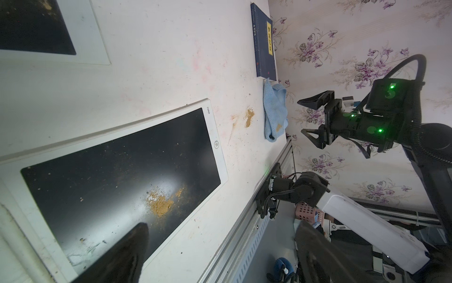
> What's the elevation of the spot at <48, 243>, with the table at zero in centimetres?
It's 0.0 centimetres up.
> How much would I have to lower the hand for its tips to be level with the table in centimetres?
I'd estimate 13.5 centimetres.
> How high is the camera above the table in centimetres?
The camera is at 19.3 centimetres.
